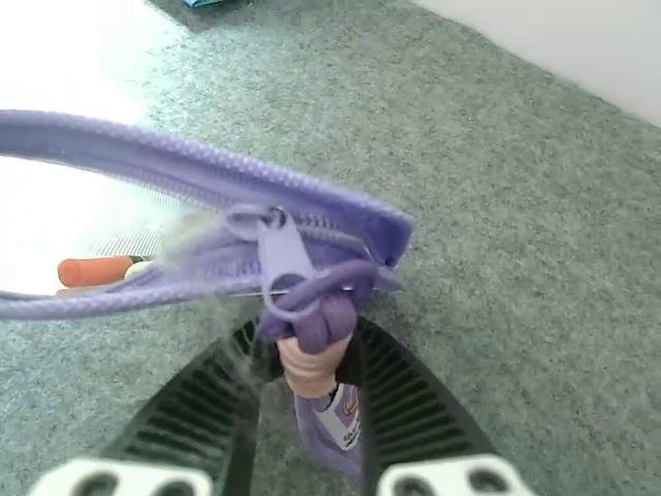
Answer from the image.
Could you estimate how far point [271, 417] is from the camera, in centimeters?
24.9 centimeters
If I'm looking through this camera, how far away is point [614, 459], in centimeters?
24.1 centimeters
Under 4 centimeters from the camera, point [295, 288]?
no
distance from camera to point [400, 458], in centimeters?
8.0 centimeters
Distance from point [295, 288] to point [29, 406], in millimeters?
236 millimeters
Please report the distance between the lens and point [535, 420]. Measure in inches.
9.9 inches
